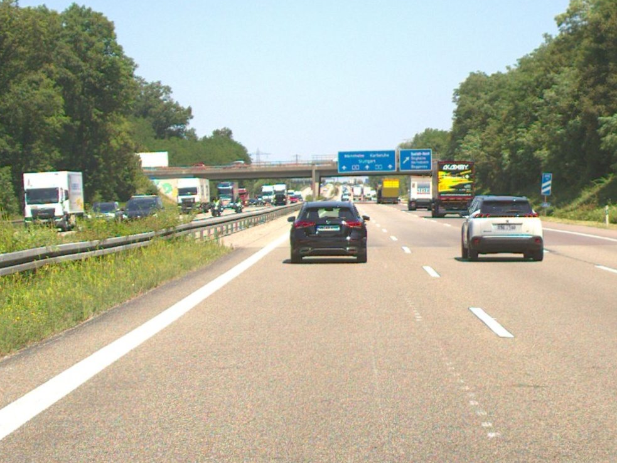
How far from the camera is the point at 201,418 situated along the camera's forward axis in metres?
14.7

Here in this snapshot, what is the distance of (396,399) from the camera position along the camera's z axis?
52.8 ft

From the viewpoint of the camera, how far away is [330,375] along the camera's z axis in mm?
18269

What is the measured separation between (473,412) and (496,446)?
84.6 inches

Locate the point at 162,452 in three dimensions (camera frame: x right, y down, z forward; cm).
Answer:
(-86, 129, 1277)

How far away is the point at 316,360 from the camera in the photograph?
785 inches

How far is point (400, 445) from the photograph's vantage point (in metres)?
13.0

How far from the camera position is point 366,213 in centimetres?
4756

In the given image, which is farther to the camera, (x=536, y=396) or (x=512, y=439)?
(x=536, y=396)

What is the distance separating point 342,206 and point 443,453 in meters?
35.2

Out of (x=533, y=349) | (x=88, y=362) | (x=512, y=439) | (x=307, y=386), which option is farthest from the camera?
(x=533, y=349)

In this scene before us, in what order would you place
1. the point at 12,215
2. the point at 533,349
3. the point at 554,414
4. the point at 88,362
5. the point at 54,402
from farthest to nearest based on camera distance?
the point at 12,215, the point at 533,349, the point at 88,362, the point at 54,402, the point at 554,414

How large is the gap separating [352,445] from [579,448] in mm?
1368

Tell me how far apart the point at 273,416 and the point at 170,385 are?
2636 mm

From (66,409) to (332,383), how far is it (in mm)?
2903

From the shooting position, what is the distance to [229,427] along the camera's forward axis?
14074mm

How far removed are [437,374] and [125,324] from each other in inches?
322

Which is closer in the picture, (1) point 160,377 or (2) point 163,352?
(1) point 160,377

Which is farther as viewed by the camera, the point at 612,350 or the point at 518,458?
the point at 612,350

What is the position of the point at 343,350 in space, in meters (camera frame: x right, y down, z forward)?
(0.35, 1.15, 20.99)

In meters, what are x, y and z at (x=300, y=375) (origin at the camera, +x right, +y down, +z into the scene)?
(-0.07, 1.21, 18.24)

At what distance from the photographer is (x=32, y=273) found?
105 feet

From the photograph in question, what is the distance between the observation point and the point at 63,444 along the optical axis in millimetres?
13063
